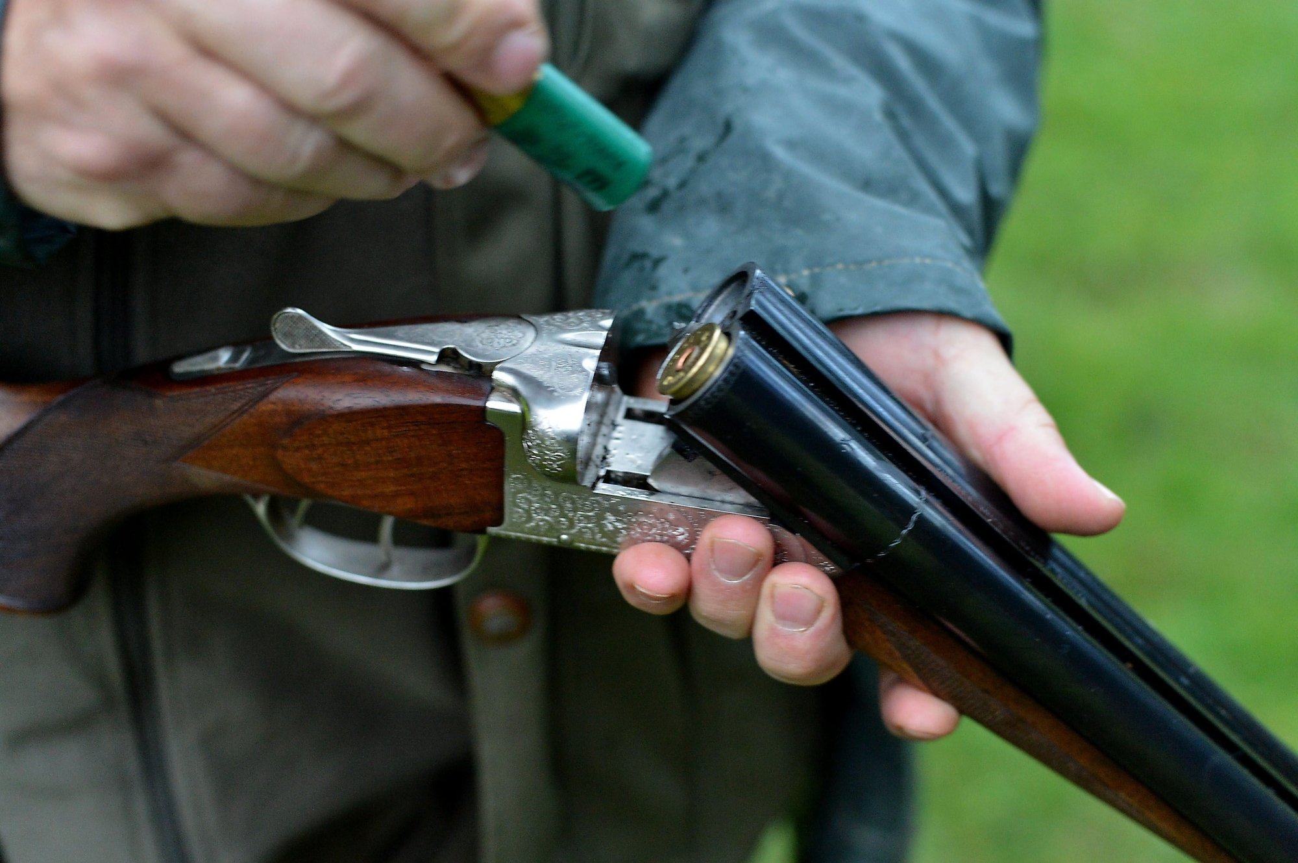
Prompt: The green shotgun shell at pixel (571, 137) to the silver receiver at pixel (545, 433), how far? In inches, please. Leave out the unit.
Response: 3.3

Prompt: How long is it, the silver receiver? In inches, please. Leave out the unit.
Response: 7.9

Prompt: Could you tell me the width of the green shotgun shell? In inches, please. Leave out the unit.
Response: 0.9

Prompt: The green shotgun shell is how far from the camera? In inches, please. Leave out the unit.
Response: 16.7

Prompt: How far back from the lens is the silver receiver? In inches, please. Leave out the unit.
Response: 17.8

